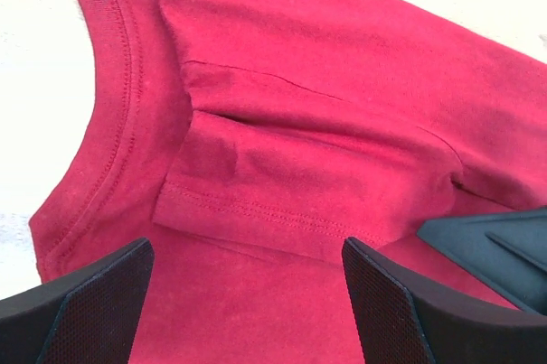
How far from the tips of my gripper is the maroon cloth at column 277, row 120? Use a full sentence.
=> From the end effector fingertips to the maroon cloth it is 85 mm.
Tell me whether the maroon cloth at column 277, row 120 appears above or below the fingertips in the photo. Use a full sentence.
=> The maroon cloth at column 277, row 120 appears above the fingertips in the photo.
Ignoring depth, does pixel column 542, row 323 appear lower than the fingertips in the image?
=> Yes.
